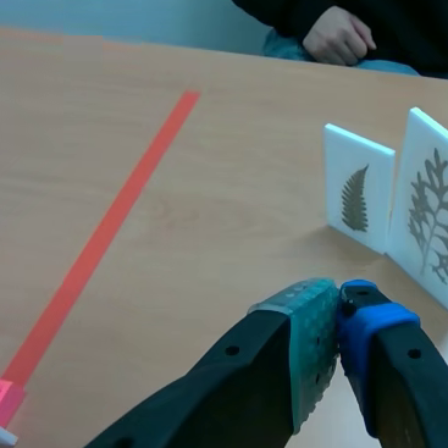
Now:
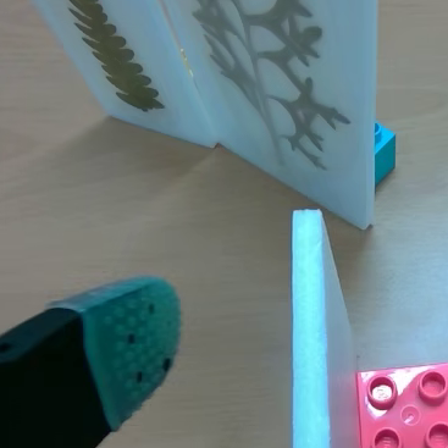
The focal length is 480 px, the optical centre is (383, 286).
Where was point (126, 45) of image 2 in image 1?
[364, 205]
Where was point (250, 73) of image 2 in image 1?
[426, 238]
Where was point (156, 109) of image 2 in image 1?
[361, 231]
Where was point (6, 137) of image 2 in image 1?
[274, 224]
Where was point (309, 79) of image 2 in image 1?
out of view
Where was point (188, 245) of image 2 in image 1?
hidden
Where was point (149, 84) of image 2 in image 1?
[365, 222]
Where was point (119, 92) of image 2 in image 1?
[344, 218]
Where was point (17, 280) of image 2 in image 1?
hidden
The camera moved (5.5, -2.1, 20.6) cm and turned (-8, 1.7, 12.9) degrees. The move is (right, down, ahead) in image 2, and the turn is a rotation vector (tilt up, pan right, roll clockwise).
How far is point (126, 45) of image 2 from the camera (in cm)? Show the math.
Match in image 1: (364, 205)
Lens distortion: too large to triangulate
Depth by eye: about 19.3 cm
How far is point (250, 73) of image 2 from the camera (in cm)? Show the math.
Match in image 1: (426, 238)
Lens distortion: small
With the camera's turn undone = (426, 238) rotated by (8, -1.7, -12.9) degrees = (393, 163)
Parallax in x = 393 - 250 = 143 px
Pixels from centre = 393 - 383 = 10 px
Depth = (focal length * move right - pixels from centre * move ahead) / parallax = (480 * 5.5 - 10 * 20.6) / 143 = (2640 - 206) / 143 = 2434 / 143 = 17.0 cm
